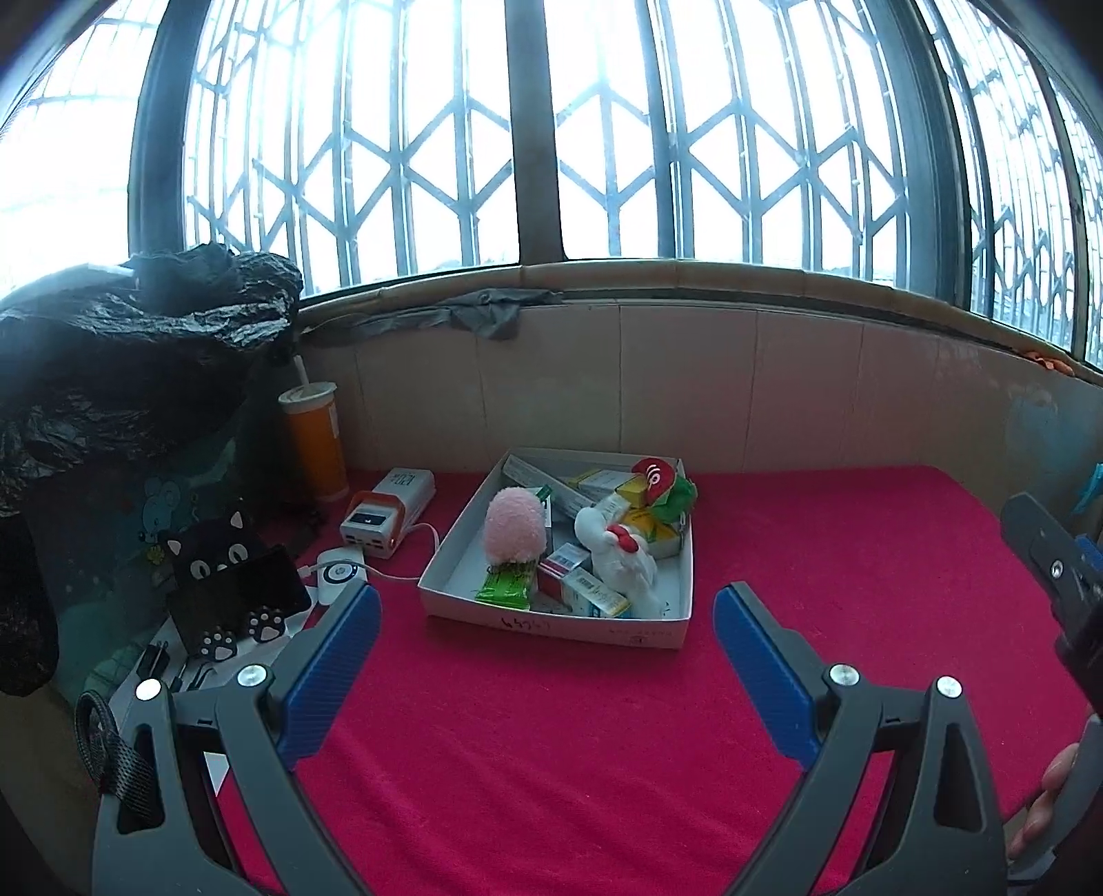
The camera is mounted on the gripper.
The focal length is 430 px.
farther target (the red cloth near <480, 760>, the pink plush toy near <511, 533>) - The pink plush toy
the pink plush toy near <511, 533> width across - 57 millimeters
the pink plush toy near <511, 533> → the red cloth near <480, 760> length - 205 millimeters
